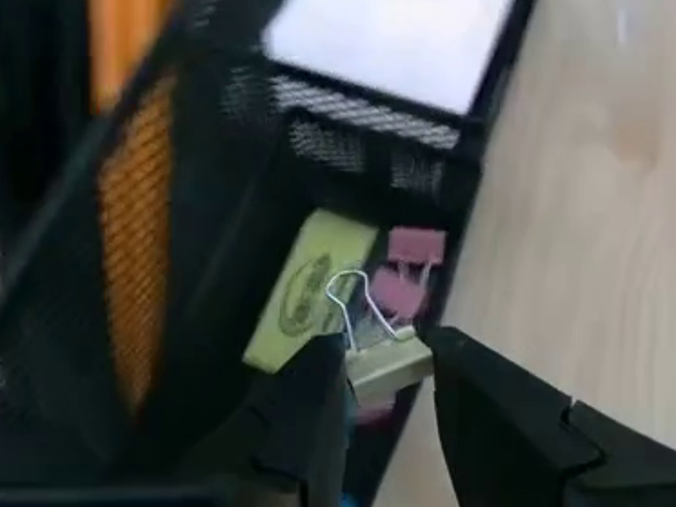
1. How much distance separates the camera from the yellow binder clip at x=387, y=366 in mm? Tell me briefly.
Estimated at 102 mm.
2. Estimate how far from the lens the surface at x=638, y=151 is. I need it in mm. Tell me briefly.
188 mm or so.
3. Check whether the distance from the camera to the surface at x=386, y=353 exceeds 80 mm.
Yes.
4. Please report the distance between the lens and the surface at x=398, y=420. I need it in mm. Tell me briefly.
That's 160 mm.
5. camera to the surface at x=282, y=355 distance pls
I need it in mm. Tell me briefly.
Depth: 162 mm.
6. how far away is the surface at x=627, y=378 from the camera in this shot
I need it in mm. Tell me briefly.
The camera is 165 mm from the surface at x=627, y=378.
